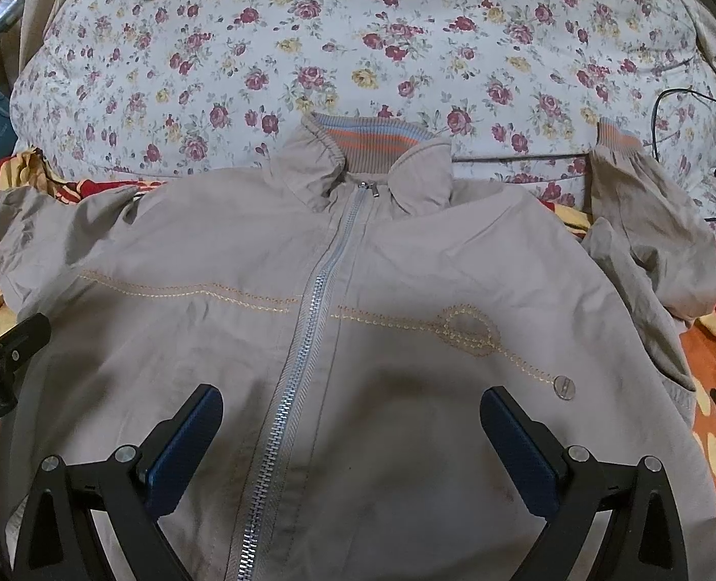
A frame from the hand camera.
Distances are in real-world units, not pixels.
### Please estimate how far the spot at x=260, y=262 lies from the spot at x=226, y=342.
6.4 centimeters

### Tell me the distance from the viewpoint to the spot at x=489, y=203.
21.4 centimeters

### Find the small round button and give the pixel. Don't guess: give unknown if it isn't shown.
x=563, y=387

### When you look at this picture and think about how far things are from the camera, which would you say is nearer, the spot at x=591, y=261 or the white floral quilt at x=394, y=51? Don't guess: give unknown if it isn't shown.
The spot at x=591, y=261

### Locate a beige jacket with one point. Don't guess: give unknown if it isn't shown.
x=394, y=457

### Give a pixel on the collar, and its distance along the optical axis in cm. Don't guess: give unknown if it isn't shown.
x=369, y=144, 26.9 centimeters

